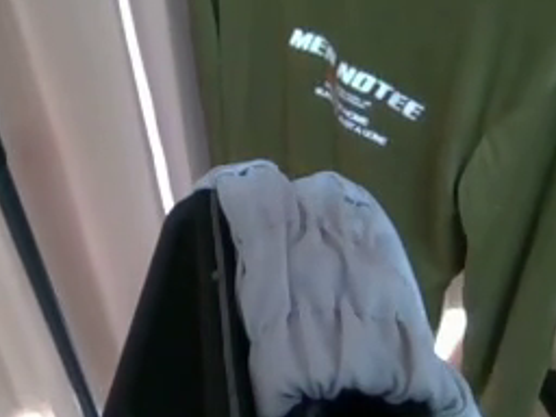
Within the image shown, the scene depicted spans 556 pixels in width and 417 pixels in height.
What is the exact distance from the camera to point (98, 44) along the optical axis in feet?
2.519

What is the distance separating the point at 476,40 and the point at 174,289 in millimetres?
464

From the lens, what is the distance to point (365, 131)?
677 mm

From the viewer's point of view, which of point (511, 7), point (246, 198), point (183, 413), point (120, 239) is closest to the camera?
point (183, 413)

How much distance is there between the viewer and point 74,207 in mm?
972

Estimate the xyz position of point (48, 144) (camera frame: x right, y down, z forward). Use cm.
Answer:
(-29.6, -8.3, 88.9)

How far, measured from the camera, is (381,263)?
0.337 feet

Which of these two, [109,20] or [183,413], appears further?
[109,20]

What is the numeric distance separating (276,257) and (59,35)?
0.743 metres

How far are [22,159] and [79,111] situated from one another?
0.102 metres

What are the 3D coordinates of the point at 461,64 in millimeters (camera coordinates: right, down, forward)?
(130, -105, 544)

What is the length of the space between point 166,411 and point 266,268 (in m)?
0.026

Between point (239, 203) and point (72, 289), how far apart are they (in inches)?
39.00

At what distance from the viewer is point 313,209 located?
0.363 ft

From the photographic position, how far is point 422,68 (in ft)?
1.915

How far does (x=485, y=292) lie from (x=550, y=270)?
0.065 metres

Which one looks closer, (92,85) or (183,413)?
(183,413)

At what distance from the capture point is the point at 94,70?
0.797m

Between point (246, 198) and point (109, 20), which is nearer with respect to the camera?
point (246, 198)

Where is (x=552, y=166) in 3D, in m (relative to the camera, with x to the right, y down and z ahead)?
(0.191, -0.029, 0.532)

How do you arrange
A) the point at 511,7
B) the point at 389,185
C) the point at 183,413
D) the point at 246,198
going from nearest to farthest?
the point at 183,413, the point at 246,198, the point at 511,7, the point at 389,185

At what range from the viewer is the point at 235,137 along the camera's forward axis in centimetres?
83.2

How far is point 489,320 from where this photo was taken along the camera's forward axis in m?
0.654
